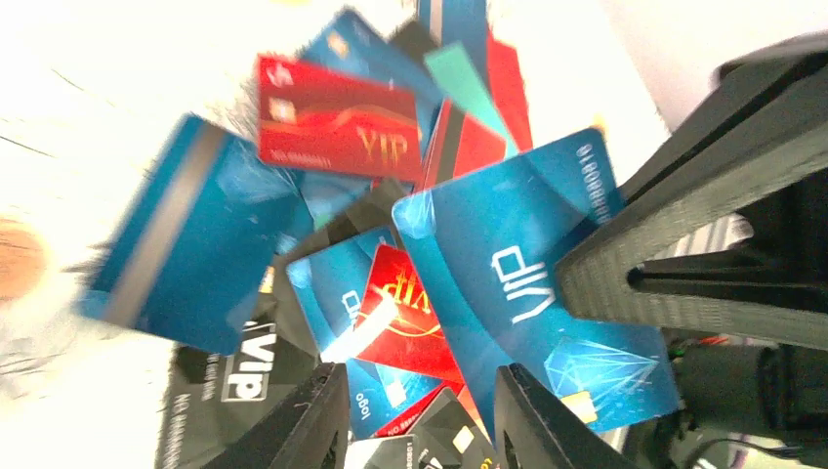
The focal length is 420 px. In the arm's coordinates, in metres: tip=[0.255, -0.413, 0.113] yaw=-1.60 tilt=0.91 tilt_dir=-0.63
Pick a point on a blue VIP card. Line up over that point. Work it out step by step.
Blue VIP card: pixel (490, 227)
Going straight down, the gripper lands at: (284, 370)
Gap right in the image: about 0.015 m
Gap up in the image: about 0.037 m
Image right, in the arm's axes = (cos(yaw), sin(yaw)) = (cos(-1.60), sin(-1.60)) = (-0.029, -1.000)
Image up, in the arm's axes = (-sin(yaw), cos(yaw)) = (1.000, -0.029)
Move = gap right * image right + gap up * image up = 0.015 * (-0.029, -1.000) + 0.037 * (1.000, -0.029) = (0.037, -0.016) m
New position = tip + move = (0.255, -0.413) + (0.037, -0.016) = (0.292, -0.429) m
Length of the move = sqrt(0.037^2 + (-0.016)^2) = 0.040 m
Lined up to begin with (within 0.02 m)? 0.040 >= 0.02, so no
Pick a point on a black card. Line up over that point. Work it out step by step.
Black card: pixel (455, 447)
Going straight down, the gripper lands at: (284, 370)
Gap right in the image: about 0.089 m
Gap up in the image: about -0.039 m
Image right, in the arm's axes = (cos(yaw), sin(yaw)) = (cos(-1.60), sin(-1.60)) = (-0.029, -1.000)
Image up, in the arm's axes = (-sin(yaw), cos(yaw)) = (1.000, -0.029)
Move = gap right * image right + gap up * image up = 0.089 * (-0.029, -1.000) + (-0.039) * (1.000, -0.029) = (-0.042, -0.088) m
New position = tip + move = (0.255, -0.413) + (-0.042, -0.088) = (0.213, -0.501) m
Length of the move = sqrt((-0.042)^2 + (-0.088)^2) = 0.098 m
Lined up to begin with (within 0.02 m)? 0.098 >= 0.02, so no
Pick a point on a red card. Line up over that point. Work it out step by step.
Red card: pixel (337, 121)
Going straight down, the gripper lands at: (284, 370)
Gap right in the image: about 0.016 m
Gap up in the image: about 0.117 m
Image right, in the arm's axes = (cos(yaw), sin(yaw)) = (cos(-1.60), sin(-1.60)) = (-0.029, -1.000)
Image up, in the arm's axes = (-sin(yaw), cos(yaw)) = (1.000, -0.029)
Move = gap right * image right + gap up * image up = 0.016 * (-0.029, -1.000) + 0.117 * (1.000, -0.029) = (0.117, -0.019) m
New position = tip + move = (0.255, -0.413) + (0.117, -0.019) = (0.372, -0.432) m
Length of the move = sqrt(0.117^2 + (-0.019)^2) = 0.119 m
Lined up to begin with (within 0.02 m)? 0.119 >= 0.02, so no
